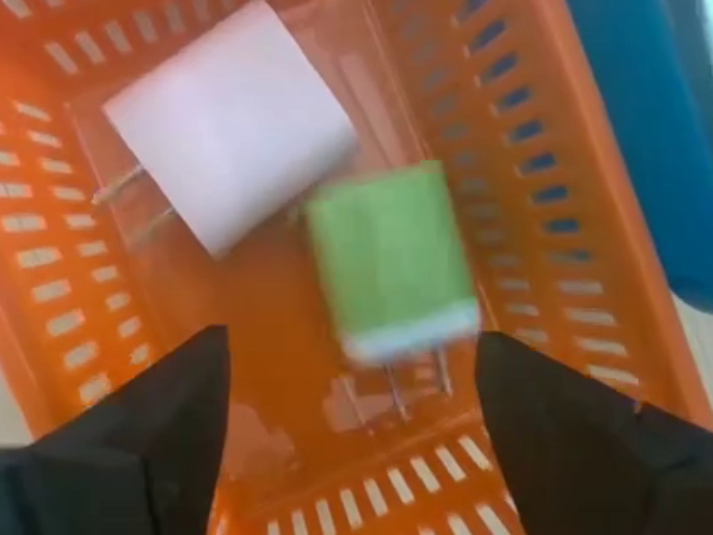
Give the depth of pixel (438, 43) relative to the camera.
a: 0.256 meters b: 0.137 meters c: 0.074 meters
Answer: b: 0.137 meters
Looking from the camera, how much further away is pixel (108, 196) than pixel (77, 396)?
a: 0.021 meters b: 0.038 meters c: 0.012 meters
Answer: b: 0.038 meters
Pixel (708, 203) is how far from the camera?
a: 0.043 meters b: 0.110 meters c: 0.069 meters
Answer: b: 0.110 meters
Quick one: depth of pixel (650, 515)?
a: 0.097 meters b: 0.064 meters c: 0.149 meters
Answer: b: 0.064 meters
the depth at pixel (133, 0)?
a: 0.057 meters b: 0.119 meters
Answer: b: 0.119 meters
i need the depth for pixel (358, 191)
a: 0.266 meters b: 0.058 meters c: 0.124 meters d: 0.027 meters
Answer: c: 0.124 meters
Could you work out the distance between pixel (77, 396) and pixel (108, 196)?
a: 0.027 meters b: 0.059 meters
Answer: b: 0.059 meters
